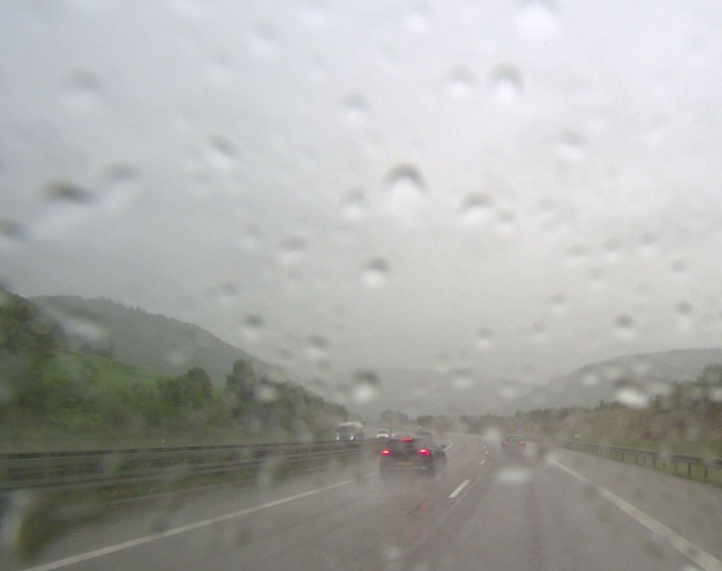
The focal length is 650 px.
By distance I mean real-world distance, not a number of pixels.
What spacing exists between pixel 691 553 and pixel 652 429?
47.4 m

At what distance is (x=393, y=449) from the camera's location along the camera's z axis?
19.8 meters

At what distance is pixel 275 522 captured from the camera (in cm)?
1150

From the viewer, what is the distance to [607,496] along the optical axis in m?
14.0

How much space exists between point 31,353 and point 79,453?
151 feet

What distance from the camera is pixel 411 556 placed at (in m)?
7.83

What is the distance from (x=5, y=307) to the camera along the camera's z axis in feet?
202

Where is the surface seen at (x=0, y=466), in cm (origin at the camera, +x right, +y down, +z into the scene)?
(-671, 361, 1436)

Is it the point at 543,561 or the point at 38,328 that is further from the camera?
the point at 38,328

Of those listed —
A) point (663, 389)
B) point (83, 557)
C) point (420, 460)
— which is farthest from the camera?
point (663, 389)

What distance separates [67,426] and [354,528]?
163 feet

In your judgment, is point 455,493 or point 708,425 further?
point 708,425

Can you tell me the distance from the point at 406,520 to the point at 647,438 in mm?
41409

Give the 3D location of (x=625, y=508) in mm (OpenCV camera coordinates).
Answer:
(5243, 4284, 11779)

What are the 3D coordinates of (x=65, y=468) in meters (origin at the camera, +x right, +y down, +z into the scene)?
(-6.35, 4.17, 16.24)

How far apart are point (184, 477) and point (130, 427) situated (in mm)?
46802

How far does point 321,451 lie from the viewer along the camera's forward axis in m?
34.7

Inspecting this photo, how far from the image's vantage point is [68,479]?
15.5 m

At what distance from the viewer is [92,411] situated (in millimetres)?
59427

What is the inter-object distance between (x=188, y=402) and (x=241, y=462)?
5756 centimetres

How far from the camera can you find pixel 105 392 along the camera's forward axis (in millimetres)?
64155

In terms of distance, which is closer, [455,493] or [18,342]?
[455,493]

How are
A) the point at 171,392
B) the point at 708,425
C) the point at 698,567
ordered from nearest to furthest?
the point at 698,567 < the point at 708,425 < the point at 171,392
